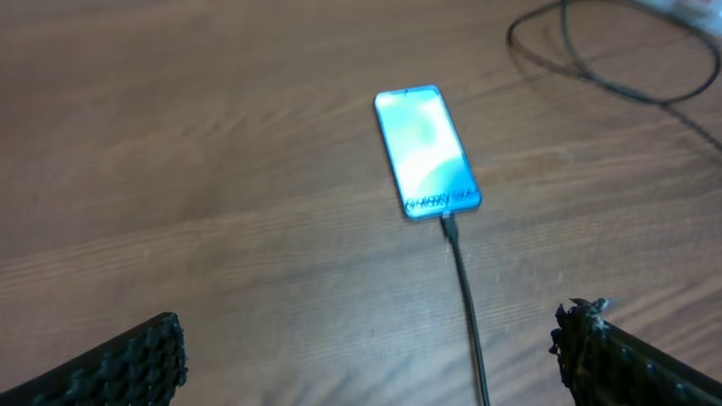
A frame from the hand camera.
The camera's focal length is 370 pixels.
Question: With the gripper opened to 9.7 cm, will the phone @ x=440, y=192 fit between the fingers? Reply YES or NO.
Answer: YES

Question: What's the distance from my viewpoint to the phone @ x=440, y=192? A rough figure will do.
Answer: roughly 35 cm

